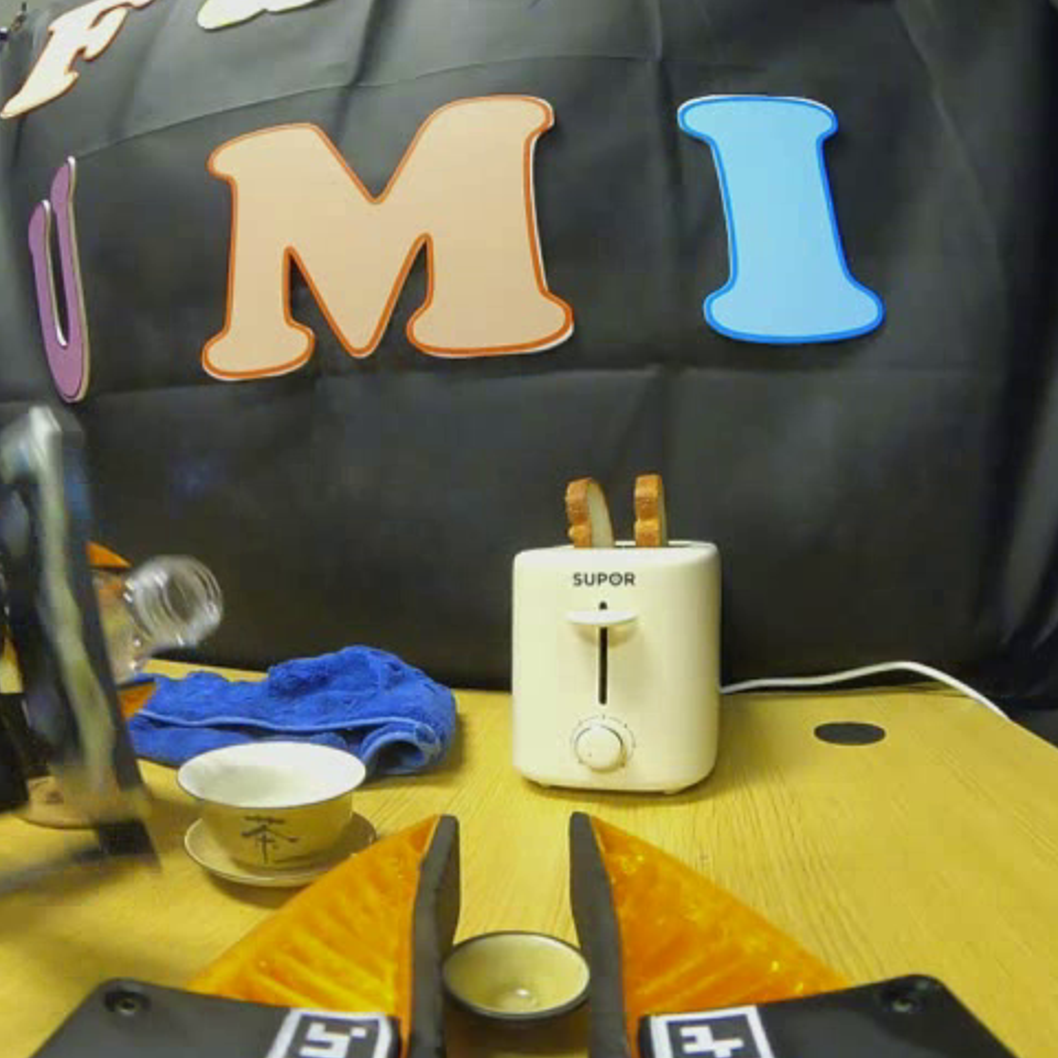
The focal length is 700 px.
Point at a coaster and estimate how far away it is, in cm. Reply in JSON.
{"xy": [359, 828], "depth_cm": 30.2}
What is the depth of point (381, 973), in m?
0.078
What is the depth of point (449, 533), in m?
0.659
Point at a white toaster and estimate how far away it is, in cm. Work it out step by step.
Location: (614, 608)
Edge pixels: (511, 666), (718, 666)
Size in pixels = 718 - 511 = 207 px
Physical size: about 12.6 cm
Depth = focal length * physical size / size in pixels = 700 * 12.6 / 207 = 42.6 cm
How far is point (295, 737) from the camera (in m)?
0.437
